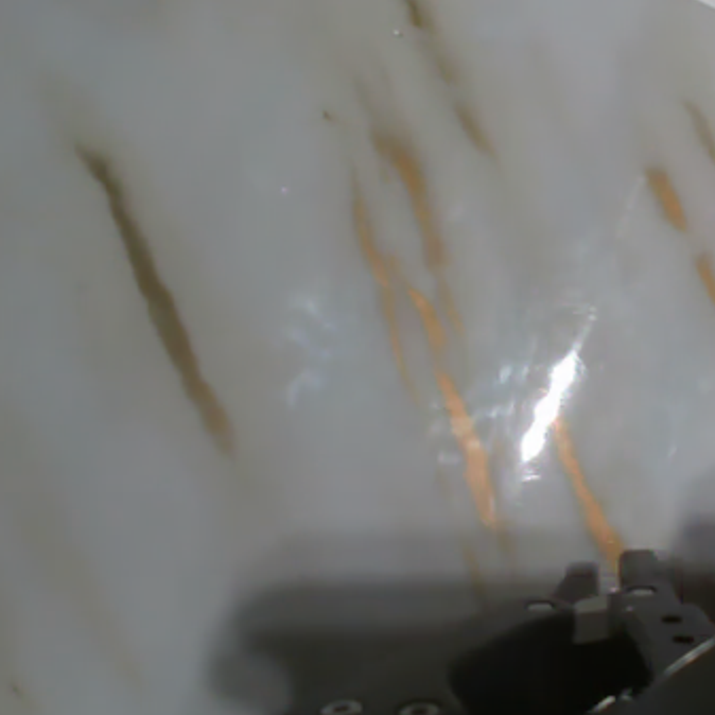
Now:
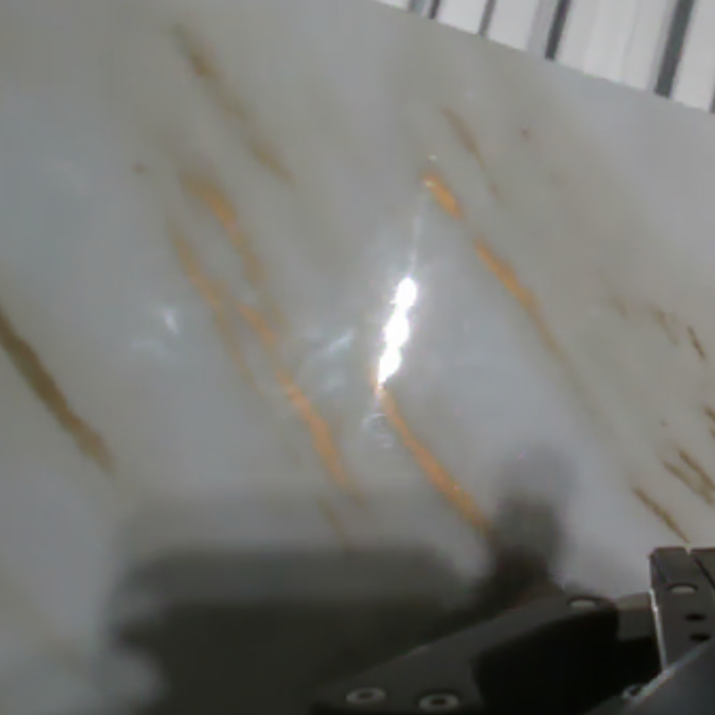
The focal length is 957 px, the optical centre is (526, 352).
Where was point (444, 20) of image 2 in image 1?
out of view
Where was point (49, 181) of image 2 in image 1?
[228, 116]
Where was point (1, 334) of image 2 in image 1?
[141, 277]
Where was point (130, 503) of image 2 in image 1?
[242, 499]
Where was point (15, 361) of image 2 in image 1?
[150, 311]
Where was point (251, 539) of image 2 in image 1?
[372, 571]
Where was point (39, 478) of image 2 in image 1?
[147, 450]
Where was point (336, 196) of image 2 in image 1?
[542, 181]
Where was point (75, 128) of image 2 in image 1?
[267, 63]
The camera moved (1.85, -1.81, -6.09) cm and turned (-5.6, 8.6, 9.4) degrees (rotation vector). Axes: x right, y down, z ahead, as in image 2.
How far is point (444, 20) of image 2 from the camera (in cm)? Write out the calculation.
Match in image 1: out of view, so can't triangulate
Depth ≈ 33.5 cm
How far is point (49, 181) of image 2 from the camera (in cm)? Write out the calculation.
Match in image 1: (228, 116)
Lens distortion: small
Without the rotation = (228, 116) rotated by (5.6, -8.6, -9.4) degrees = (4, 65)
Disparity in y = 65 - 181 = -116 px
Pixels from centre = 65 - 352 = -287 px
Depth = (focal length * move down - pixels from centre * move ahead) / disparity = (957 * (-1.81) - (-287) * (-6.09)) / (-116) = (-1732.17 - 1747.83) / (-116) = -3480 / (-116) = 30.0 cm
